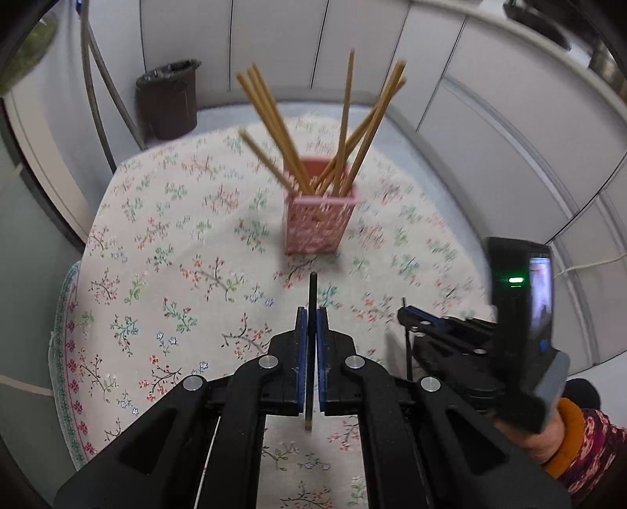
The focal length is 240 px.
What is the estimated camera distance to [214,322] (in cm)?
24.7

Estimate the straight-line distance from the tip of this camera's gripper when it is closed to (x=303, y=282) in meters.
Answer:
0.16

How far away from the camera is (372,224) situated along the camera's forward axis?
355 millimetres

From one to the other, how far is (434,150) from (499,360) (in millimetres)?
1023

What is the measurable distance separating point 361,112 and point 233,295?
1.24 meters

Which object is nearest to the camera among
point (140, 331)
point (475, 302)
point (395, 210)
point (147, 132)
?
point (140, 331)

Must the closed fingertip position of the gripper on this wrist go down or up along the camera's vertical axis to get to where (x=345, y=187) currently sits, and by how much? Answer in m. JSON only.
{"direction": "up", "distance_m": 0.109}

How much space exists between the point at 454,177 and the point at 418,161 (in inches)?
8.02

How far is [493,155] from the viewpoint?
599 mm

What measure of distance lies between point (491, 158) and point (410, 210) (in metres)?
0.56

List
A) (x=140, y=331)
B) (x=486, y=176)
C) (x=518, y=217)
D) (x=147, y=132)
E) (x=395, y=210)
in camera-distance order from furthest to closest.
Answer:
(x=147, y=132), (x=486, y=176), (x=518, y=217), (x=395, y=210), (x=140, y=331)

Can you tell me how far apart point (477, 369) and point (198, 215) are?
0.36 m

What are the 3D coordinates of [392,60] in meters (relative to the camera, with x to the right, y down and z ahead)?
(0.414, -1.028, 0.903)

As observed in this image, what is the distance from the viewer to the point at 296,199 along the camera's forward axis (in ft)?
0.73

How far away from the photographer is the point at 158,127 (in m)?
0.74

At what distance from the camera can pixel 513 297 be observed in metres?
0.09

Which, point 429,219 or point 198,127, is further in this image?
point 198,127

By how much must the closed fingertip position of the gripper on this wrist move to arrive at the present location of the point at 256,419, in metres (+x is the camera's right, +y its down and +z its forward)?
(-0.015, 0.009, -0.078)

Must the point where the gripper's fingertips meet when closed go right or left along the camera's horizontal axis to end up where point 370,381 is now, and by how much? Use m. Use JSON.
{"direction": "right", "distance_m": 0.019}

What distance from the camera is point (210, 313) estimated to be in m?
0.25

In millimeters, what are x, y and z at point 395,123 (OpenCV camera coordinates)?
(434, -705, 1099)

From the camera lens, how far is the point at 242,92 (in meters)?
0.94

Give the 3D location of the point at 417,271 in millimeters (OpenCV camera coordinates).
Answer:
(147, 22, 323)

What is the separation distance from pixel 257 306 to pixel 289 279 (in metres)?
0.05

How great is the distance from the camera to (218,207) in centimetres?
32.1

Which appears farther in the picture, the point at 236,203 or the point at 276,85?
the point at 276,85

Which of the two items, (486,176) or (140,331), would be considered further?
(486,176)
